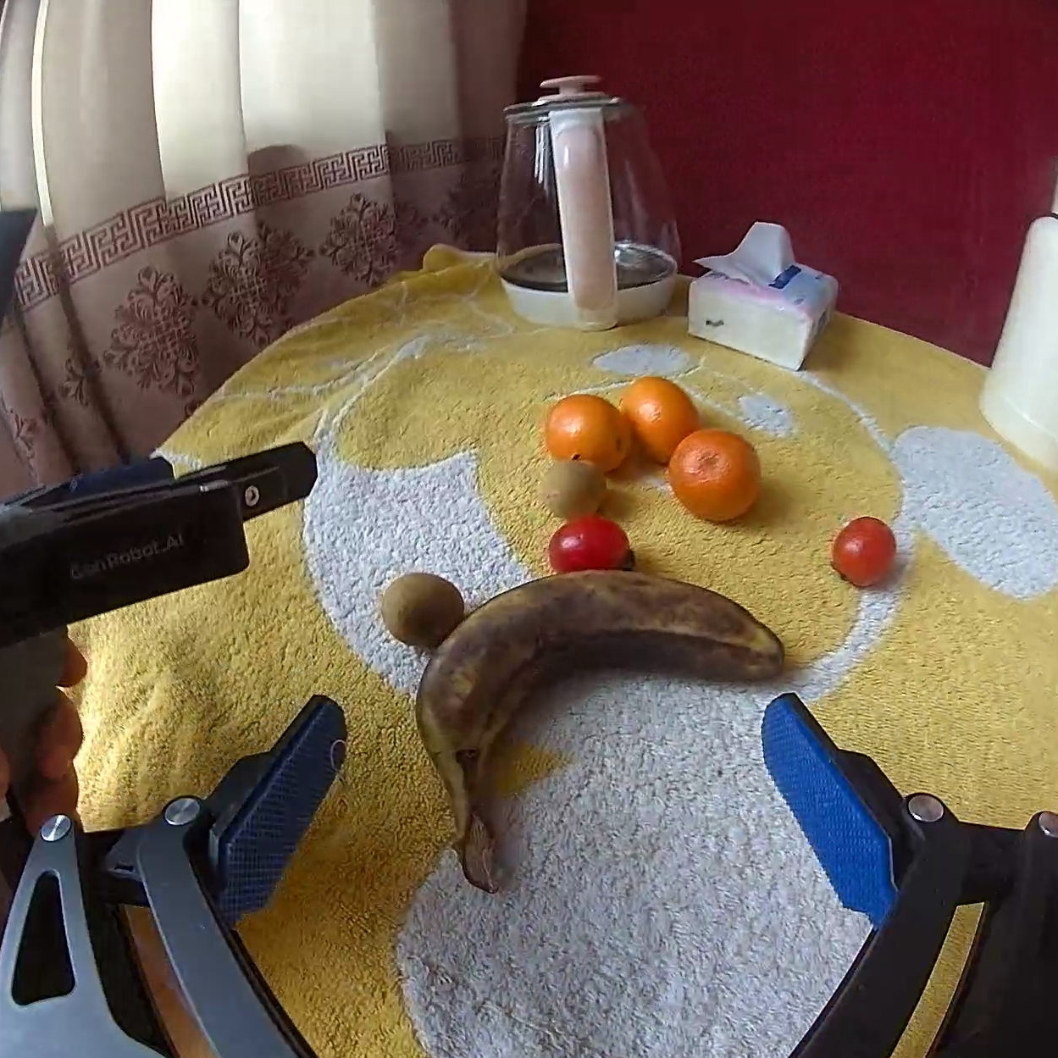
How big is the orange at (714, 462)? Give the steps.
Physical size ≈ 3.9 cm
Edges: (714, 429), (714, 521)
Apparent size = 521 − 429 = 92 px
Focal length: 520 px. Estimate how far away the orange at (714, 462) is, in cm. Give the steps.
Distance from the camera = focal length × physical size / apparent size = 520 × 3.9 / 92 = 22.0 cm
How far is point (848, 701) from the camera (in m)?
0.158
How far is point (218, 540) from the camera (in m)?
0.095
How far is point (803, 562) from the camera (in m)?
0.204
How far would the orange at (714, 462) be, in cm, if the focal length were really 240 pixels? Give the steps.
Distance from the camera = focal length × physical size / apparent size = 240 × 3.9 / 92 = 10.2 cm
